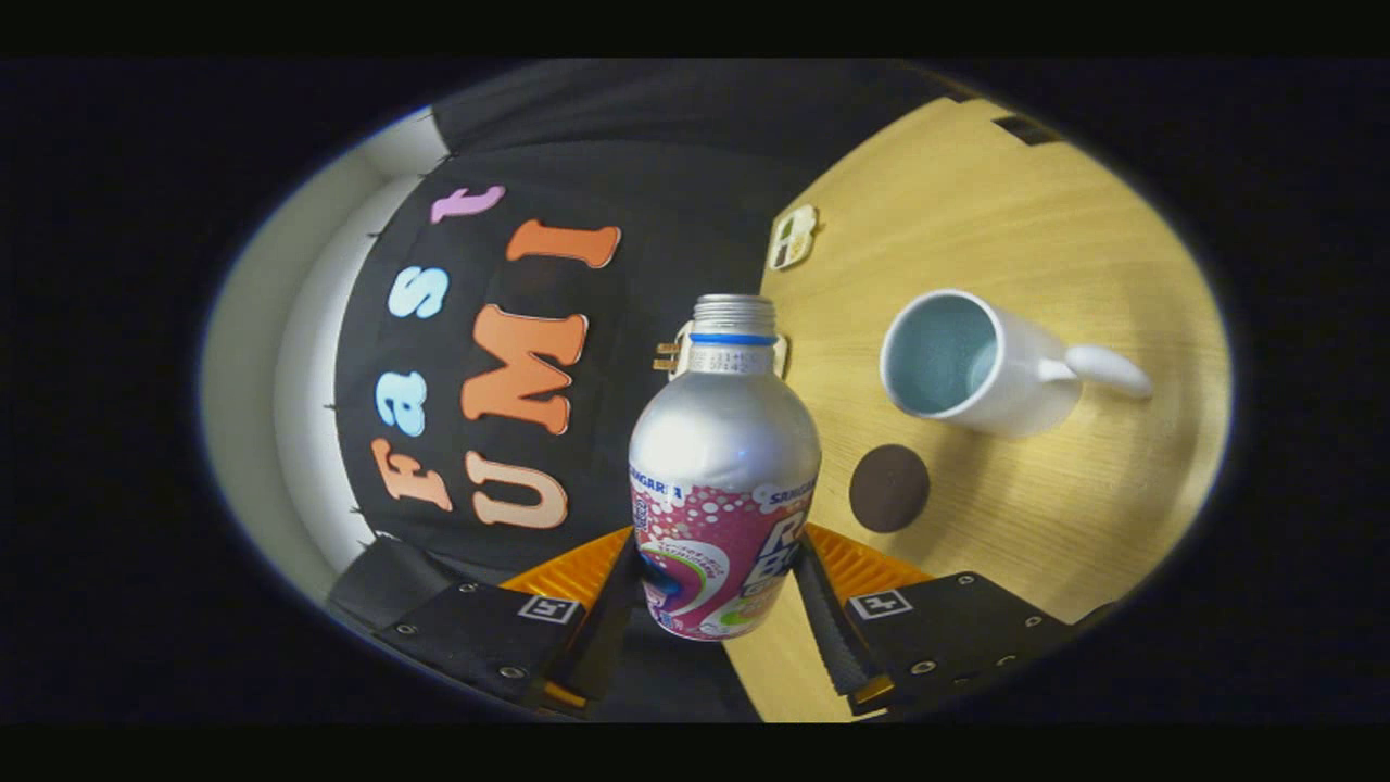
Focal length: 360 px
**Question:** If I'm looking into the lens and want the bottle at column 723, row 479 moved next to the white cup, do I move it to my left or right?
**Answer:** Left

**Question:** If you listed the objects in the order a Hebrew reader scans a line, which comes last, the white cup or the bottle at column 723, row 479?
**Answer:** The bottle

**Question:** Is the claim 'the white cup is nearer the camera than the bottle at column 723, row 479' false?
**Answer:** Yes

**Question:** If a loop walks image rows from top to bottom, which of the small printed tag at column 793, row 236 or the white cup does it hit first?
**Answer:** The small printed tag

